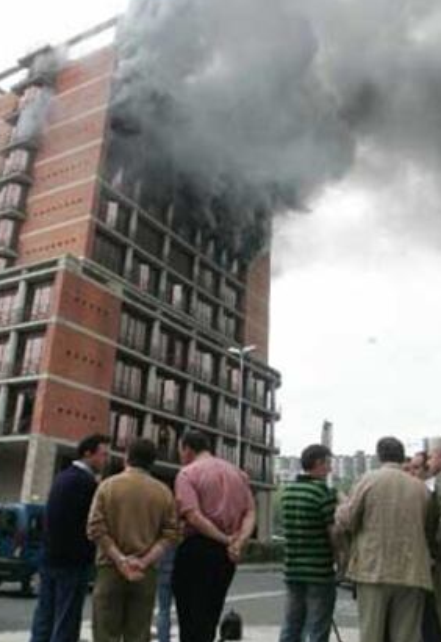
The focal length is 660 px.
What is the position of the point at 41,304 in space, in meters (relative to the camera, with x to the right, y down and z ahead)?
(-9.01, -0.85, 33.66)

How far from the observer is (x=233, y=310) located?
49811mm

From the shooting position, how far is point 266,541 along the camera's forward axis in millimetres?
46075

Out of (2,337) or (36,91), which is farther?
(36,91)

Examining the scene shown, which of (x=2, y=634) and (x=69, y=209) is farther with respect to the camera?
(x=69, y=209)

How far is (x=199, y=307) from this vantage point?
46409mm

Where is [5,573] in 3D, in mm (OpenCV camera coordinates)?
(-3964, 4658, 12505)

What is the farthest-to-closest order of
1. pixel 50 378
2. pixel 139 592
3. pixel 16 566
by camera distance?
pixel 50 378
pixel 16 566
pixel 139 592

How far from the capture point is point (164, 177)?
141 ft

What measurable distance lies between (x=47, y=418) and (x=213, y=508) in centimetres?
2860

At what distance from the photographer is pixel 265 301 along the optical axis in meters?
54.1

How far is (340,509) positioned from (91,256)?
34140mm

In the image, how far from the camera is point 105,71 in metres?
41.3

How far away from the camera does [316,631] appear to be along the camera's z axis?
3.76 metres

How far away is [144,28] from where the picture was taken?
133ft

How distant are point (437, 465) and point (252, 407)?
44.8 m

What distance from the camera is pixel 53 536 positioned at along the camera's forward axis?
3868 mm

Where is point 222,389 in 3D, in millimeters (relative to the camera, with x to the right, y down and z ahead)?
(178, 4624, 45267)

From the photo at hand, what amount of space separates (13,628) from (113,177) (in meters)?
34.2

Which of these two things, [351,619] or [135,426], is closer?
[351,619]

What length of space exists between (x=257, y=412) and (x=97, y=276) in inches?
729

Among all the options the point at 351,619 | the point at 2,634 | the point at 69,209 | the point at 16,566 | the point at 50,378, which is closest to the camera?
the point at 2,634

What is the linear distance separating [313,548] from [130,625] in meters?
1.13
